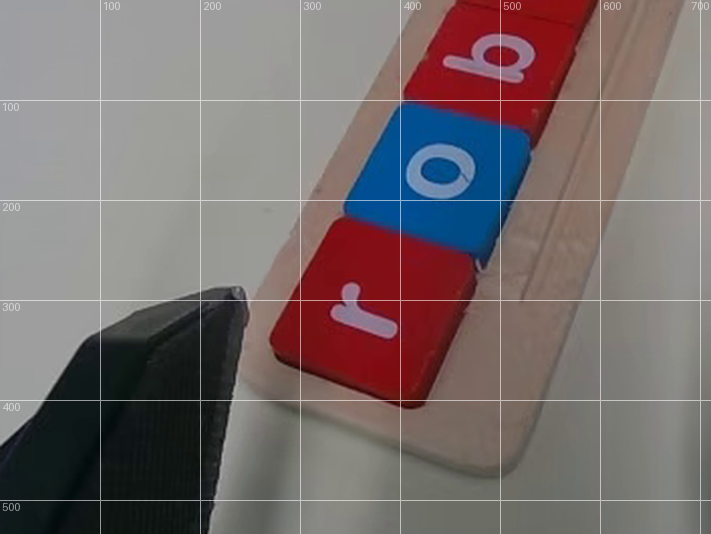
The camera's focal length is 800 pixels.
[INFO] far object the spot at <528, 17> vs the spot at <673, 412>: the spot at <528, 17>
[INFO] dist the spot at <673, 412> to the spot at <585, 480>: 0.021 m
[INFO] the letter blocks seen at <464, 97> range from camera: 0.168 m
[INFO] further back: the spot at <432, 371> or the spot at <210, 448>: the spot at <432, 371>
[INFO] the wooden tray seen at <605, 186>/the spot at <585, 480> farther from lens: the wooden tray seen at <605, 186>
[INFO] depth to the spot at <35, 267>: 0.188 m
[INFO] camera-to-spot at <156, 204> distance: 0.189 m
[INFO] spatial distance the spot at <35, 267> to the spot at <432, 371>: 0.098 m
